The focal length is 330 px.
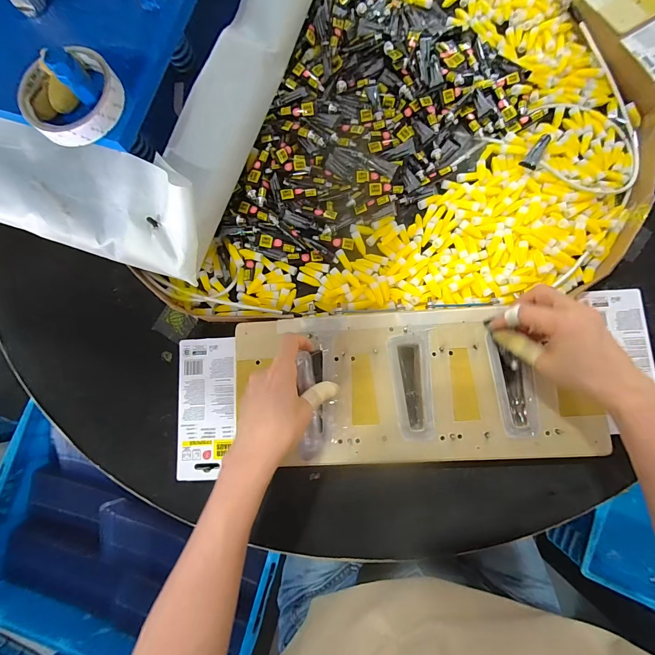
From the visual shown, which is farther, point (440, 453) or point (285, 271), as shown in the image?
point (285, 271)

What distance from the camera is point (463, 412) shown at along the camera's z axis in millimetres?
364

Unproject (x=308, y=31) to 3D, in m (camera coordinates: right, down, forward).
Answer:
(-0.026, -0.405, 0.457)

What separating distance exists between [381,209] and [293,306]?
0.556 ft

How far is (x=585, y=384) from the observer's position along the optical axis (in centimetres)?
29.1

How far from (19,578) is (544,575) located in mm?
871

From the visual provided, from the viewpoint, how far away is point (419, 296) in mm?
403

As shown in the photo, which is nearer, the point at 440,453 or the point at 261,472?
the point at 261,472

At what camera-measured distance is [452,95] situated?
0.44 meters

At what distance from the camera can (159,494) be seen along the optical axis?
409 millimetres

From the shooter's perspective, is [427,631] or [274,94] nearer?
[427,631]

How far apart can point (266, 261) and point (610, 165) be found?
456 millimetres

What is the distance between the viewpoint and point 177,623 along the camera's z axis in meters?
0.24

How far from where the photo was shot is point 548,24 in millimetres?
458

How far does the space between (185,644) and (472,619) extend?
21.8cm

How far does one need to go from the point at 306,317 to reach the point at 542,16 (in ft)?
1.72

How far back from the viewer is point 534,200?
1.367ft

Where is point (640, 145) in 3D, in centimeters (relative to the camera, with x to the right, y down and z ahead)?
(39.7, -23.1, 42.7)

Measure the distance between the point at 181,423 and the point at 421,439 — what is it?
0.27 metres

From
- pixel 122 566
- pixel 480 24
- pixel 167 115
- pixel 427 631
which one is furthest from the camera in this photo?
pixel 122 566

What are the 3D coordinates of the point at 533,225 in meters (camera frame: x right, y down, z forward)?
(0.252, -0.124, 0.411)

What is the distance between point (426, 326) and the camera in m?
0.38

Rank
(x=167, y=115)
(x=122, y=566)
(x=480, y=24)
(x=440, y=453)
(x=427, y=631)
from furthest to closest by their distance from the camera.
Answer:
1. (x=122, y=566)
2. (x=480, y=24)
3. (x=167, y=115)
4. (x=440, y=453)
5. (x=427, y=631)
